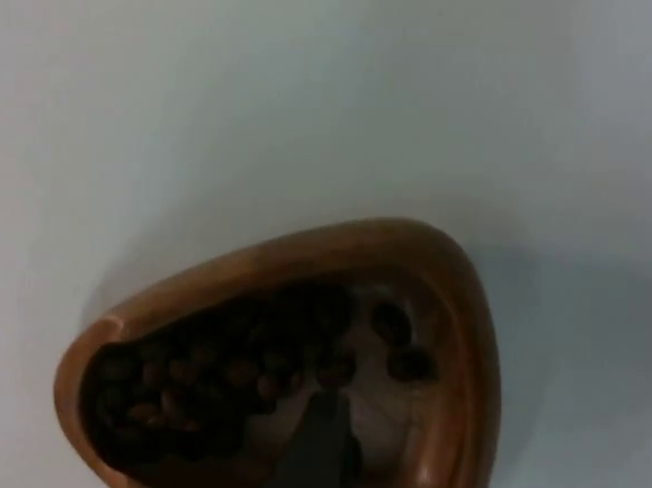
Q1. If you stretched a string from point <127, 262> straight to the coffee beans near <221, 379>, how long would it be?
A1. 1.6 inches.

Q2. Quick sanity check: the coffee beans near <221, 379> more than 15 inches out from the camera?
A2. No.

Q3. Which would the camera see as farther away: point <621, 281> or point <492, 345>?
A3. Point <621, 281>.

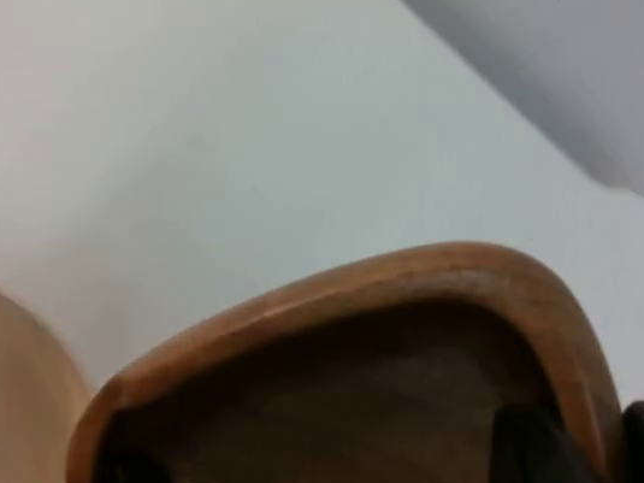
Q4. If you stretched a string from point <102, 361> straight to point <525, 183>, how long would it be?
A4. 13.8 inches.

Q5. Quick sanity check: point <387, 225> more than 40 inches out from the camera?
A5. No.

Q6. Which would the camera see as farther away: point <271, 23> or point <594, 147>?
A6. Point <594, 147>.

